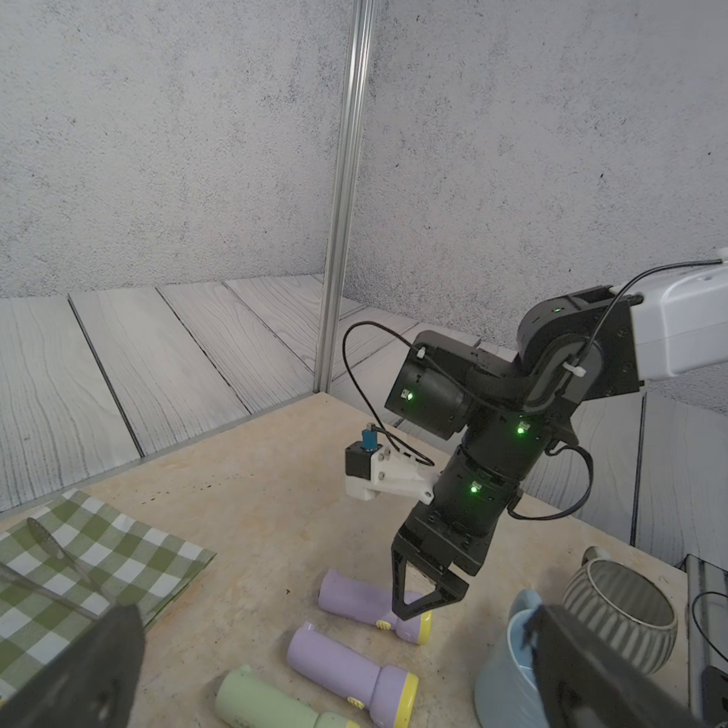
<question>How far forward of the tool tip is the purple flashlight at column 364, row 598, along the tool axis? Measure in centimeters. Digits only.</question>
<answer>23.9</answer>
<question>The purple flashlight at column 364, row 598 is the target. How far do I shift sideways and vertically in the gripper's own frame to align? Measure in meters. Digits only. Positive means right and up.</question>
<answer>(0.044, -0.309)</answer>
